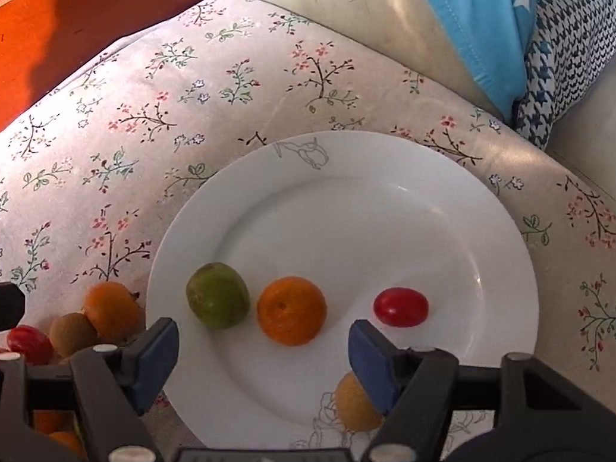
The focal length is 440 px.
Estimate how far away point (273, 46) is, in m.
0.348
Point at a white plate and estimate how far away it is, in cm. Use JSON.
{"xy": [361, 214], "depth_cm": 24.4}
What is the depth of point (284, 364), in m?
0.206
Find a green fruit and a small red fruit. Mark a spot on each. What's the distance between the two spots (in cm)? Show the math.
Green fruit: at (216, 292), depth ≈ 20.5 cm
Small red fruit: at (401, 308), depth ≈ 19.6 cm
Gap in the image plane ≈ 8.7 cm
Depth gap = 20.5 − 19.6 = 0.9 cm
Distance = √(gap in the image plane² + depth gap²) = √(8.7² + 0.9²) = 8.7 cm
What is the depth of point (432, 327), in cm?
20.3
